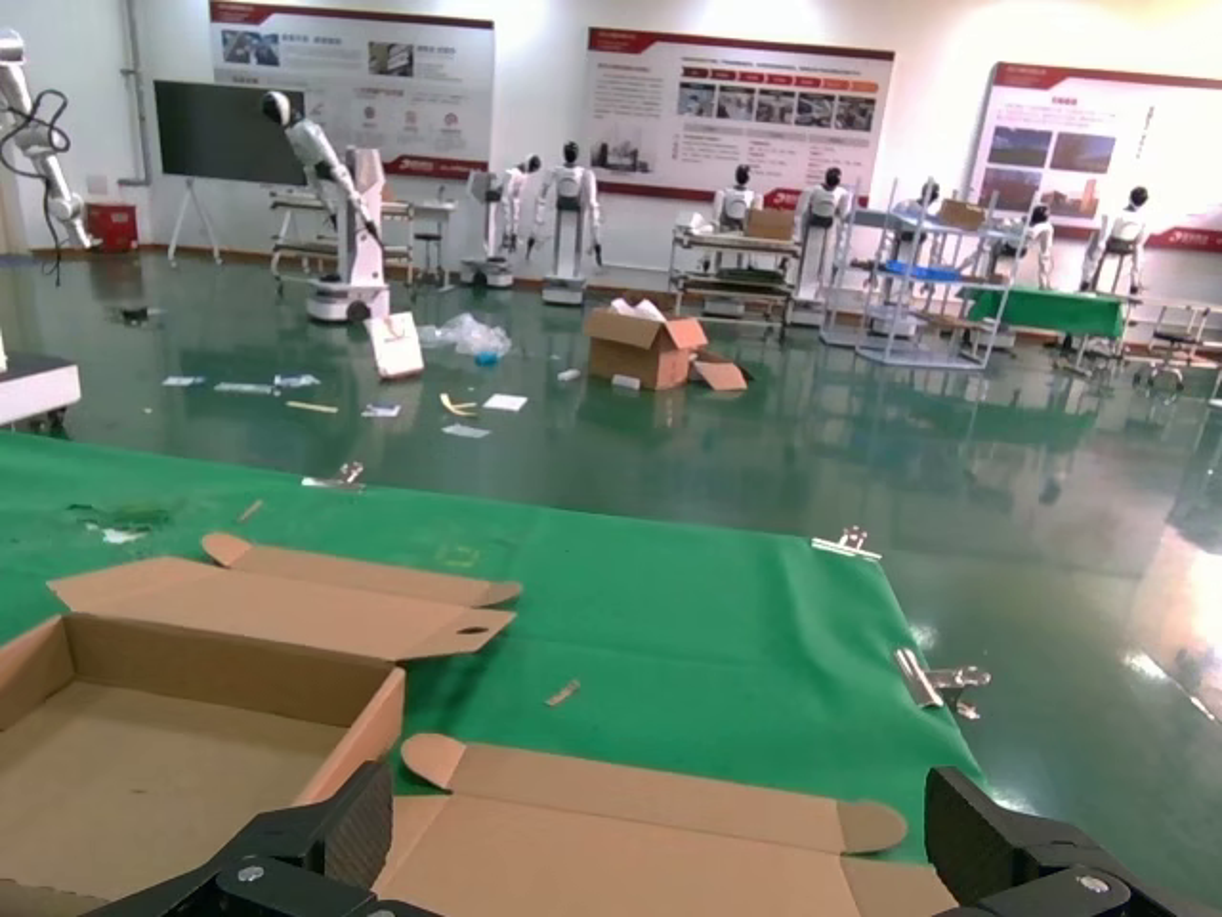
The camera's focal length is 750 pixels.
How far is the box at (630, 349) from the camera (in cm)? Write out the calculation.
True size ≈ 64.9 cm
Edges: (590, 345), (691, 356)
Apparent size = √((691 − 590)² + (356 − 345)²) = 102 px
Depth = focal length × true size ÷ apparent size = 750 × 64.9 ÷ 102 = 477.2 cm
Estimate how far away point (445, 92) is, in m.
6.081
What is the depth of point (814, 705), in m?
0.573
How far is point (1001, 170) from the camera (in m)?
5.631
